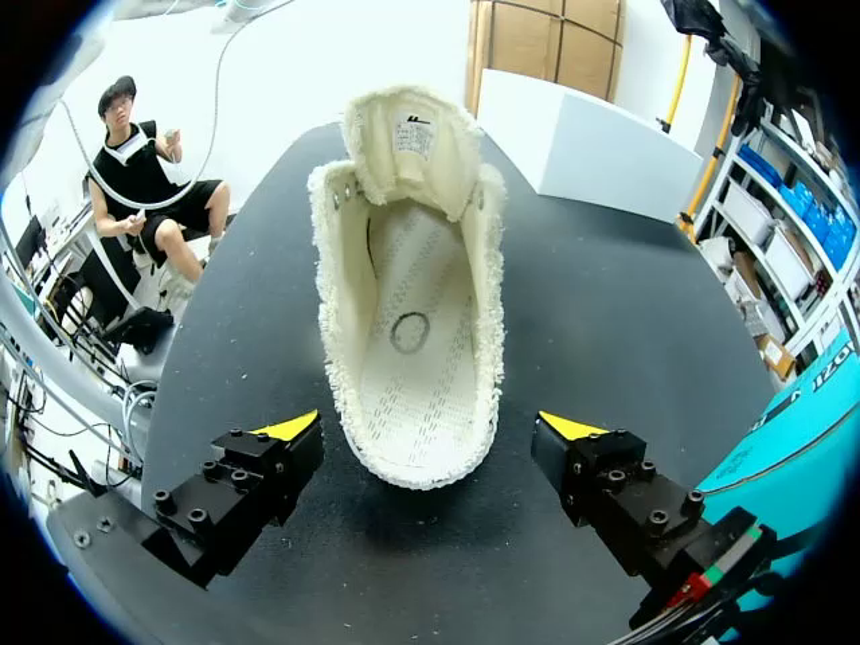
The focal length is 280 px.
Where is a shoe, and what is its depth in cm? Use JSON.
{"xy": [405, 148], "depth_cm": 14.9}
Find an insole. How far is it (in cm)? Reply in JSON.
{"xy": [419, 363], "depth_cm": 15.4}
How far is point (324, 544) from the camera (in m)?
0.101
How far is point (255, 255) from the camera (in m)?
0.228
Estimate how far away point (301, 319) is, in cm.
18.7
